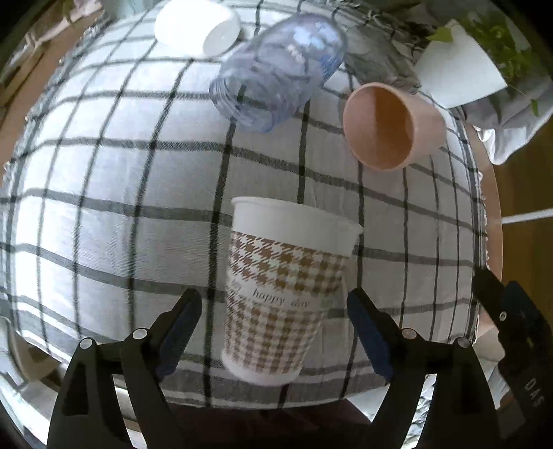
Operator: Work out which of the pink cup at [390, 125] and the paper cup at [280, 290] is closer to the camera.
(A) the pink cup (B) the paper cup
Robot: B
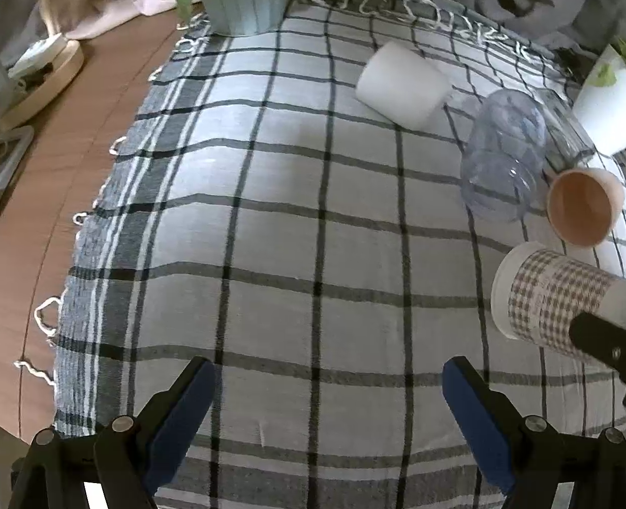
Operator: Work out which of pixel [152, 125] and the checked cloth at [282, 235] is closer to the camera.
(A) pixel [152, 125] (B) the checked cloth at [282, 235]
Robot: B
